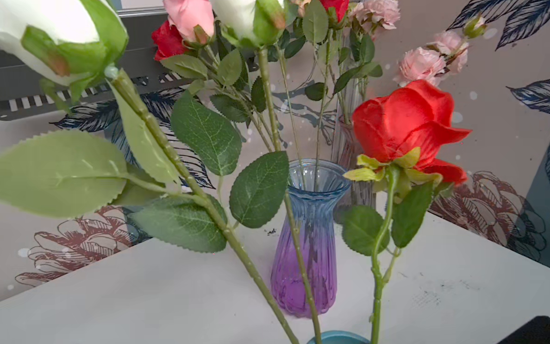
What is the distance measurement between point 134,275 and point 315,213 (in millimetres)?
372

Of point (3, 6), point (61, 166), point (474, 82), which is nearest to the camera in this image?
point (3, 6)

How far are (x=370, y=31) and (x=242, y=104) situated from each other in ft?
1.400

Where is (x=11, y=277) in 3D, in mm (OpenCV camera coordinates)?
(-490, 183, 496)

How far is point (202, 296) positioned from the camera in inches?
20.89

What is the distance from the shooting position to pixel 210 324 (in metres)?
0.486

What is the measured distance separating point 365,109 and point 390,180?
1.96 inches

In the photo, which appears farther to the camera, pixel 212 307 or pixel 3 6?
pixel 212 307

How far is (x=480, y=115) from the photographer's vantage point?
720 mm

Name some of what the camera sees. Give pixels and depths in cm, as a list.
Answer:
- red rose (409, 121): 22.8 cm

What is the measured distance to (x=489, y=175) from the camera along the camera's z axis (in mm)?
746

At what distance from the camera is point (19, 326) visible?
0.443 metres

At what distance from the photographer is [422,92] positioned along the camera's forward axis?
231 millimetres

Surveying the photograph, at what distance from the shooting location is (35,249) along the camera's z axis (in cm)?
51.3

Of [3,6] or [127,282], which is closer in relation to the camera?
[3,6]

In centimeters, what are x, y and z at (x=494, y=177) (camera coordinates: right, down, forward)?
(43.6, 1.3, 73.9)

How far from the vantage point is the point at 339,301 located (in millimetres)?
550

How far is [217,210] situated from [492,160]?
0.731 m
